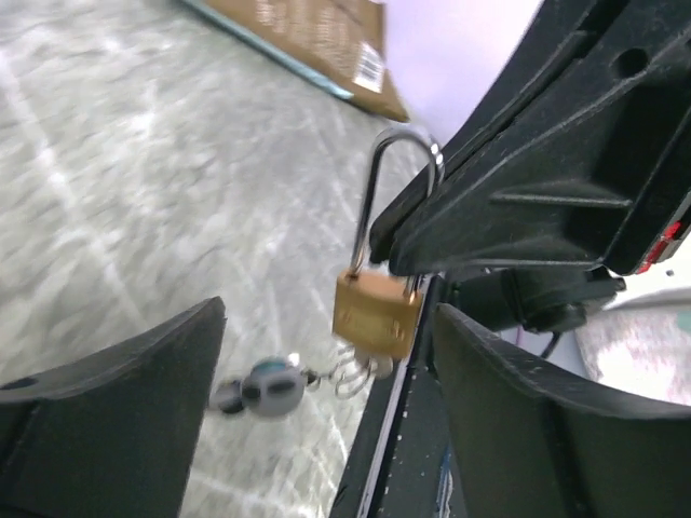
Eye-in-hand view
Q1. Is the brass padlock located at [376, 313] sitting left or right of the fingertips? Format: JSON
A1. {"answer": "right"}

